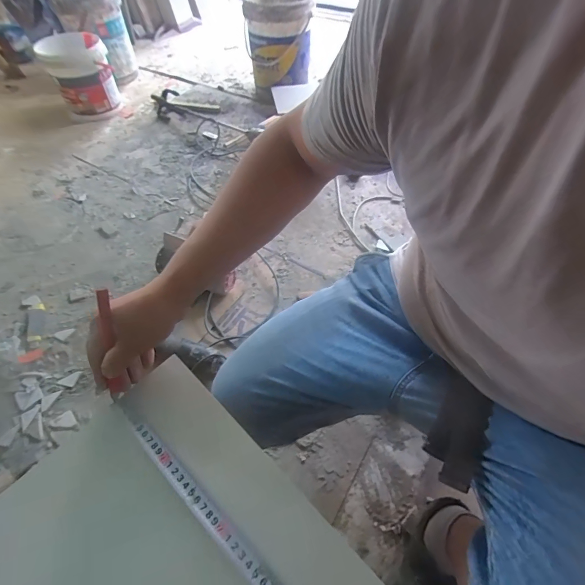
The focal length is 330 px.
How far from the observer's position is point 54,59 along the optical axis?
128.2 cm

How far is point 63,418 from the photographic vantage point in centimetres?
71.9

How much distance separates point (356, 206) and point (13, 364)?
3.420 feet

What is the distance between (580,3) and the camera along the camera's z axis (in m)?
0.141

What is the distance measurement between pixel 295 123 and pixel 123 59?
1.758m

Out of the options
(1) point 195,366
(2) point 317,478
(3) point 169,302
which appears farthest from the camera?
(1) point 195,366

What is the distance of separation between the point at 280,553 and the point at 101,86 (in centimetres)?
179.7

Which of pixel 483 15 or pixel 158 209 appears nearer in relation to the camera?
pixel 483 15

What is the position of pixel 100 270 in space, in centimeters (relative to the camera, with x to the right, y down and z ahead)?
(-56.4, -6.5, 97.3)

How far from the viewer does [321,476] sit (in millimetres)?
671

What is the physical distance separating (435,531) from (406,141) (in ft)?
1.960

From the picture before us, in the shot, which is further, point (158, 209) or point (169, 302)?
point (158, 209)

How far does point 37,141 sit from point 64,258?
2.256 feet

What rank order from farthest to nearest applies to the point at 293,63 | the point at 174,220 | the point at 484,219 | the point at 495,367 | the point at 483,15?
the point at 293,63, the point at 174,220, the point at 495,367, the point at 484,219, the point at 483,15

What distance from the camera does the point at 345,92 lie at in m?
0.277

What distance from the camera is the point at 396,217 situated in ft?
3.607

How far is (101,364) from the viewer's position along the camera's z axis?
1.212 feet

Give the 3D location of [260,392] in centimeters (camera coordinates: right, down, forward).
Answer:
(-4.5, 14.1, 46.8)

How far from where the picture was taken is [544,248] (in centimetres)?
18.9

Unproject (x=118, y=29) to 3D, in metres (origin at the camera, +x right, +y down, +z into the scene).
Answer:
(-0.803, -1.216, 1.533)

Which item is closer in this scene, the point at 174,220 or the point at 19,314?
the point at 19,314

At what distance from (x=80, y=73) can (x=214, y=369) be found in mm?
1391

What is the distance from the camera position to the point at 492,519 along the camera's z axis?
0.919ft
